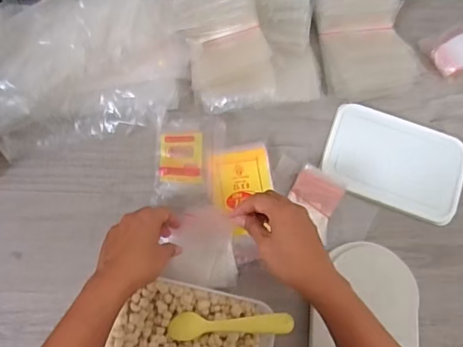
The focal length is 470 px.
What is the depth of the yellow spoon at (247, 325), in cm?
53.8
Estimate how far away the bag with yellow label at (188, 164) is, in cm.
63.7
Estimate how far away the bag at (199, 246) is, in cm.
59.7
